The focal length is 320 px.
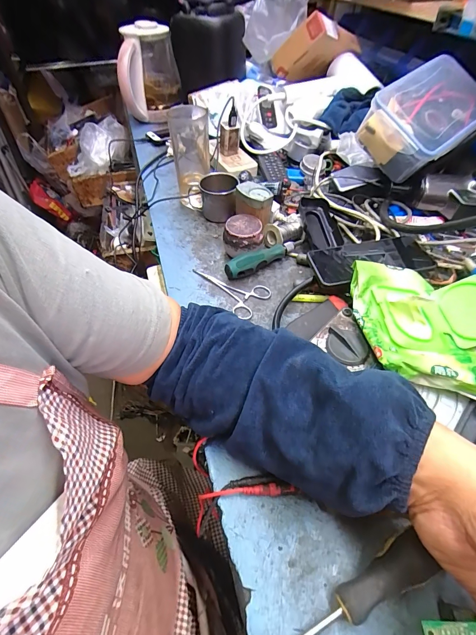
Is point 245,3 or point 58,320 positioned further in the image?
point 245,3

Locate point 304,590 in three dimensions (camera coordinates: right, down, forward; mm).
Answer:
(53, 218, 255)

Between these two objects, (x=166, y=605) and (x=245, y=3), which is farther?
(x=245, y=3)

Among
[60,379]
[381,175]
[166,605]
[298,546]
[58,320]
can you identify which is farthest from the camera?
[381,175]

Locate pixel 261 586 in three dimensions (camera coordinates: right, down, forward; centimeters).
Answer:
(1.9, 21.6, 25.6)

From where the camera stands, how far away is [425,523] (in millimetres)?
196

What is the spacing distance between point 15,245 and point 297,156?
2.036 feet

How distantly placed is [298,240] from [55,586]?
48.8cm

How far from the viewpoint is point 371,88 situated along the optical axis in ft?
2.103

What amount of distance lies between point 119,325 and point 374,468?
7.85 inches

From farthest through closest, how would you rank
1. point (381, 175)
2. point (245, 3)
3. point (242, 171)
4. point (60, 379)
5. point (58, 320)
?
point (245, 3) → point (242, 171) → point (381, 175) → point (60, 379) → point (58, 320)

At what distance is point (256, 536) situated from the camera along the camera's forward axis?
277mm

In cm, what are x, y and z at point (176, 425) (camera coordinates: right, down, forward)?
(-22.4, 39.5, 116.2)

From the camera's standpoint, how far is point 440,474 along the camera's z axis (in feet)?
0.621

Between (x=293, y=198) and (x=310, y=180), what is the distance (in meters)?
0.057

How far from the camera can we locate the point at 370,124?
493 mm

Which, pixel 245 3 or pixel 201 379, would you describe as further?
pixel 245 3

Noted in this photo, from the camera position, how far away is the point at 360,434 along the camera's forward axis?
20.1 centimetres

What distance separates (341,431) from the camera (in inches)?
8.28

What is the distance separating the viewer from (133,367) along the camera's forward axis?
0.273 m

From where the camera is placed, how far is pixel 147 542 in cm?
31.3

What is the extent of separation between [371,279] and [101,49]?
1363mm

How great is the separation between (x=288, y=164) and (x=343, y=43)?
0.724 ft
